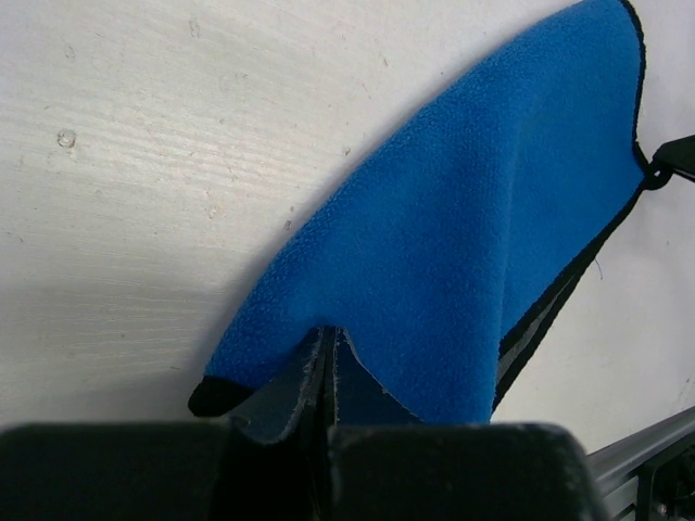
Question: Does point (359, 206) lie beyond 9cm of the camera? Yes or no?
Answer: yes

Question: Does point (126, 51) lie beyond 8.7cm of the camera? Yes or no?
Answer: yes

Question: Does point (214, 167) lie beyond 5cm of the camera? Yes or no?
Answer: yes

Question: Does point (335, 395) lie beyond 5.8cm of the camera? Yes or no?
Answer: yes

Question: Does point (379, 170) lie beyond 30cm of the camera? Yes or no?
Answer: no

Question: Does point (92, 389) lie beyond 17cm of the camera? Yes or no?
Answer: no

